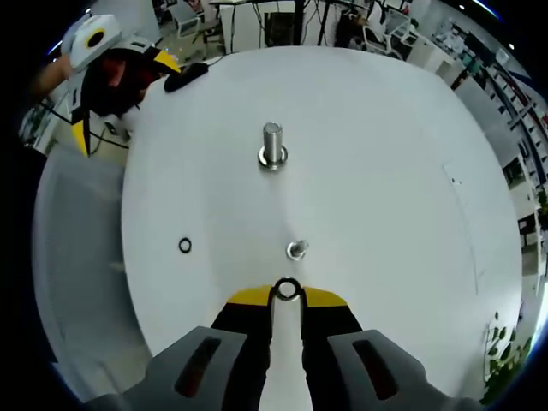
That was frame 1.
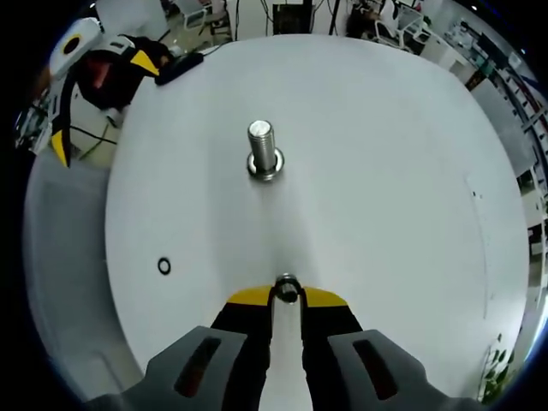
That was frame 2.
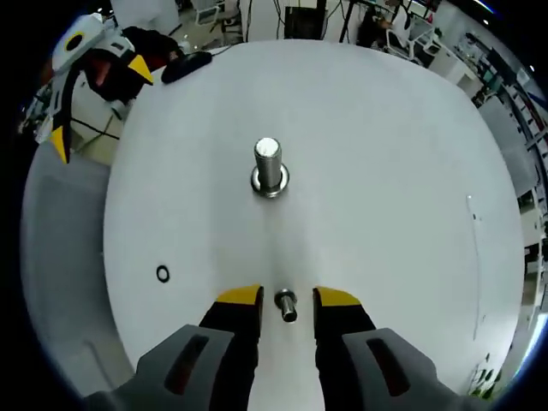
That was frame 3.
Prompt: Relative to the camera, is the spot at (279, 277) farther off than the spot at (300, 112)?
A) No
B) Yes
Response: A) No

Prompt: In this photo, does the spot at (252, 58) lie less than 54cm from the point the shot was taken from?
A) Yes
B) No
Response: A) Yes

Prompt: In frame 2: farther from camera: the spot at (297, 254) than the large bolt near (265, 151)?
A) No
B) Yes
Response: B) Yes

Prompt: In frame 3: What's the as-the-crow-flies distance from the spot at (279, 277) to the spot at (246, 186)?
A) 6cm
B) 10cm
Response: B) 10cm

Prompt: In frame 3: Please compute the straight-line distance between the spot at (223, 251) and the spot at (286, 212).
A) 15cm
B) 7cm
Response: B) 7cm

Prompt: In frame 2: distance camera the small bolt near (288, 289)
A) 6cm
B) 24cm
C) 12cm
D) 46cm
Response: C) 12cm

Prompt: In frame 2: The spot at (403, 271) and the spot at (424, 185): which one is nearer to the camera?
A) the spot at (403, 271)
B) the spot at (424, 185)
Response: A) the spot at (403, 271)

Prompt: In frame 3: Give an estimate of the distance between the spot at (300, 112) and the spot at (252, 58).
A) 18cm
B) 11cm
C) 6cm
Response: A) 18cm

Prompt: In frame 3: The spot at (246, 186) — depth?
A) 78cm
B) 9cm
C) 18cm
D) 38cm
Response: C) 18cm

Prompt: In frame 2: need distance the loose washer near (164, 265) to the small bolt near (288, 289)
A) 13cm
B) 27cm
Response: A) 13cm

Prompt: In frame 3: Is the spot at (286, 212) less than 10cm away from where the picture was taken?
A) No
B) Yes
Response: A) No

